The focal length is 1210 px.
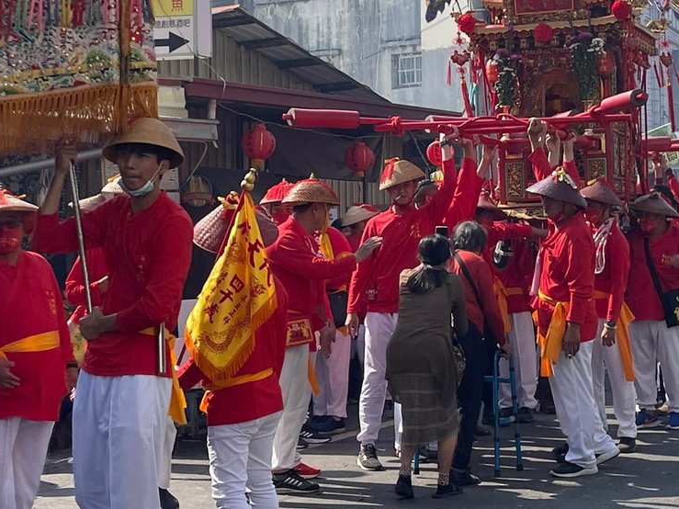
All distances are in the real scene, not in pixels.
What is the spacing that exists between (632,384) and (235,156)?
8.18 meters

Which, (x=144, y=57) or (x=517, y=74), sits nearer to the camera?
(x=144, y=57)

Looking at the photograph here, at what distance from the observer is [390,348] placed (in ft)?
27.0

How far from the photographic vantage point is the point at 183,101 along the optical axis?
44.6ft

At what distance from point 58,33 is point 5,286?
6.61ft

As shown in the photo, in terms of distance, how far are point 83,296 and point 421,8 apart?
27.0 m

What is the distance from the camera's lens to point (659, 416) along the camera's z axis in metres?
11.2

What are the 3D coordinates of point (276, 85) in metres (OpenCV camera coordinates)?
(-1.01, -2.70, 19.26)

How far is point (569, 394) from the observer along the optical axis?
893 cm

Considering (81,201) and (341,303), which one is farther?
(341,303)

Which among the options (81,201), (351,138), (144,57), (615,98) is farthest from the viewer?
(351,138)

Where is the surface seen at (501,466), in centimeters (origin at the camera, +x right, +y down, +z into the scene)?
(126, 164, 940)

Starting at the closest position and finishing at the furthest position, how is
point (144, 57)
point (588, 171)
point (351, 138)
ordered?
point (144, 57)
point (588, 171)
point (351, 138)

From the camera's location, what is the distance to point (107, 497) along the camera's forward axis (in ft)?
18.1

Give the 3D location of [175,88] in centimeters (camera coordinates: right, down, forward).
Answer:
(-183, -186, 1354)

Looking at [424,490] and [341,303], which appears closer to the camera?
[424,490]

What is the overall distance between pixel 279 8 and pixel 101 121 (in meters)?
30.2

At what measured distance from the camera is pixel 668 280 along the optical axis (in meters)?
10.6

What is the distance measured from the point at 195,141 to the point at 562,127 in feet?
20.5

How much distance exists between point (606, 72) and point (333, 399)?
13.2ft

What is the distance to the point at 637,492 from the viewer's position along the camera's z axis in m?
8.15

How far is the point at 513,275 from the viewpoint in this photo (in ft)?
38.0

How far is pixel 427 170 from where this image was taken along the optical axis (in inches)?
797
